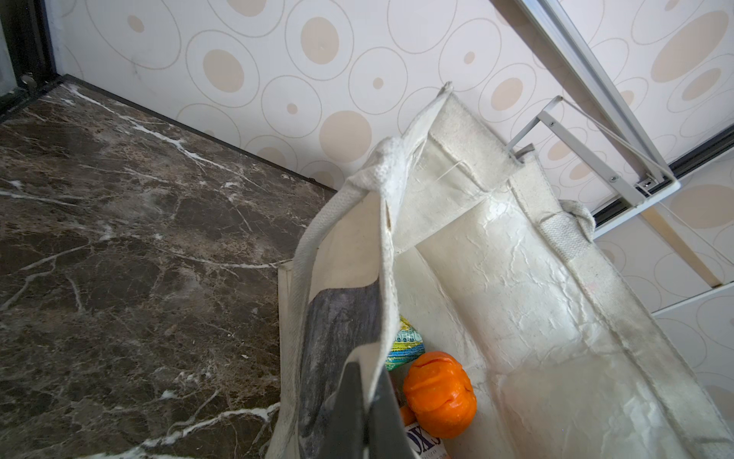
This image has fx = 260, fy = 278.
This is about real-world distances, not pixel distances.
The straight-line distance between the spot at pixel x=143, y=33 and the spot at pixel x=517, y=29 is 56.2 cm.
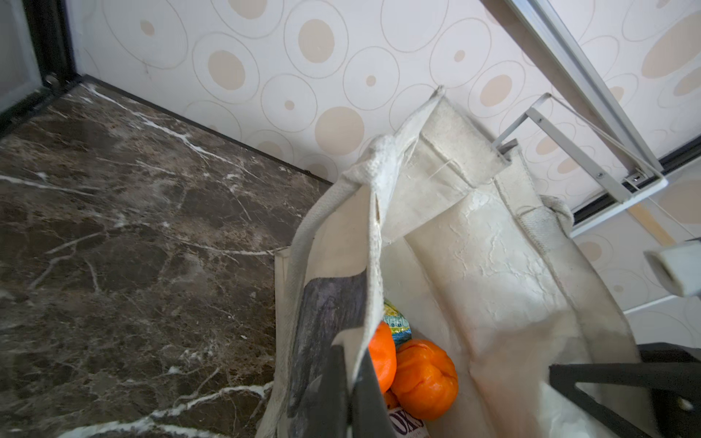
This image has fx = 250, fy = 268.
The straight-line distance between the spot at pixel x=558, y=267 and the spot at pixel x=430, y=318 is 14.7 cm.
